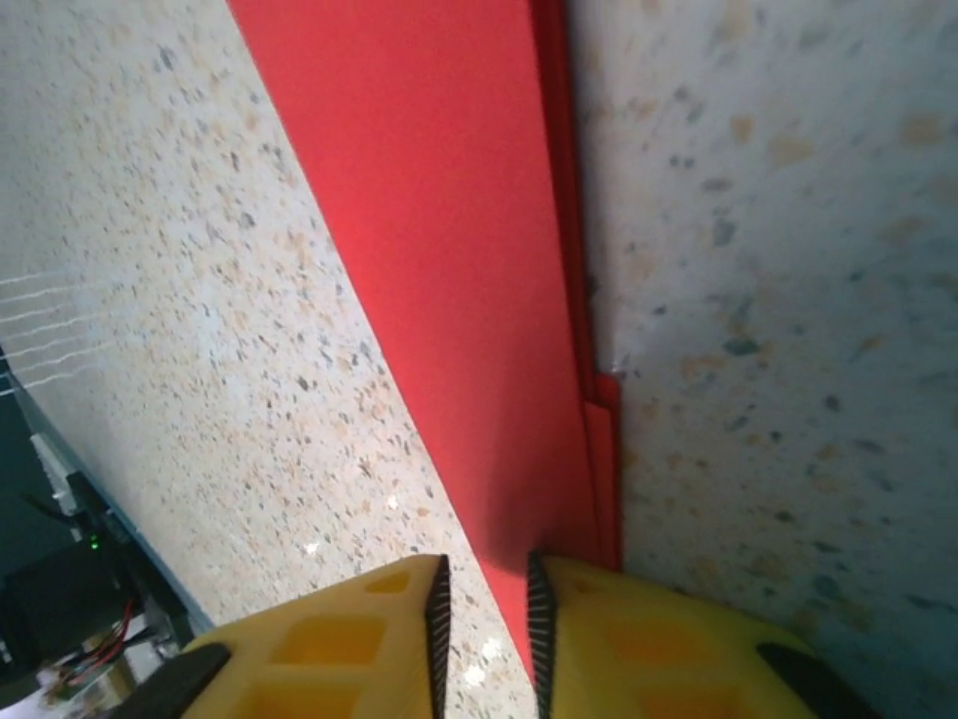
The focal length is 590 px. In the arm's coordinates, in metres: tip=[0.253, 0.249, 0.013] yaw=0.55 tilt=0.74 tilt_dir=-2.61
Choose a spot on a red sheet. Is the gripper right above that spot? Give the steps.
Red sheet: pixel (427, 131)
Where the gripper would land: (512, 564)
Error right in the image ≈ -0.012 m
Error up in the image ≈ 0.067 m
Image right, in the arm's axes = (cos(yaw), sin(yaw)) = (cos(0.55), sin(0.55)) = (0.853, 0.523)
Image up, in the arm's axes = (-sin(yaw), cos(yaw)) = (-0.523, 0.853)
Move = error right × image right + error up × image up = -0.012 × (0.853, 0.523) + 0.067 × (-0.523, 0.853) = (-0.045, 0.051) m
Goal = tip + move = (0.253, 0.249) + (-0.045, 0.051) = (0.208, 0.300) m
Distance to move = √((-0.045)² + 0.051²) = 0.068 m
Lined up (within 0.02 m)? 0.068 ≥ 0.02, so no
